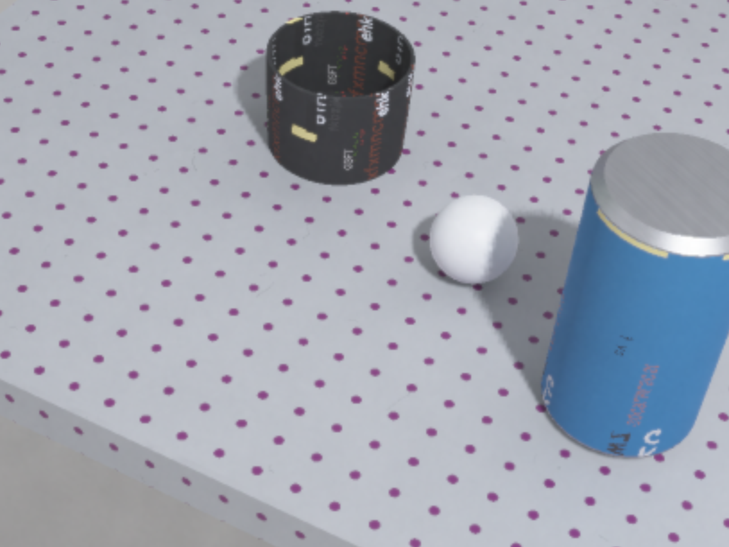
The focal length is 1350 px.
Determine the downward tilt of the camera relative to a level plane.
45°
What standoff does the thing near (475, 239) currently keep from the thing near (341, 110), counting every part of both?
5.4 centimetres
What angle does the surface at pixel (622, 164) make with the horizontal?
0°
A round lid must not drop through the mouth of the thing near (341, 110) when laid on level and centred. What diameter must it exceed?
6.7 centimetres
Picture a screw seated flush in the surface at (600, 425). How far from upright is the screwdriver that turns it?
90°
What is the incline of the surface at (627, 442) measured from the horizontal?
90°
